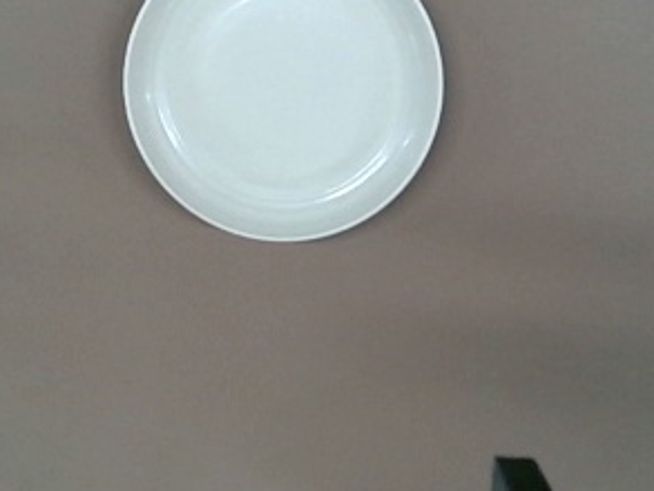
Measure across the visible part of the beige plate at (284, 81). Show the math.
True size ~ 19.9 cm
Edges: (123, 83), (443, 83)
Apparent size = 443 - 123 = 320 px
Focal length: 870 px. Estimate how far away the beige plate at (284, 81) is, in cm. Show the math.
Distance = focal length * true size / apparent size = 870 * 19.9 / 320 = 54.1 cm
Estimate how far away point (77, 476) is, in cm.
62.3
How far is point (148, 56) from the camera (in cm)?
54.2
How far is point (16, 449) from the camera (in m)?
0.62
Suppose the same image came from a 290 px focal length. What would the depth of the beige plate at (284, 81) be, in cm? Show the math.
Distance = focal length * true size / apparent size = 290 * 19.9 / 320 = 18.0 cm
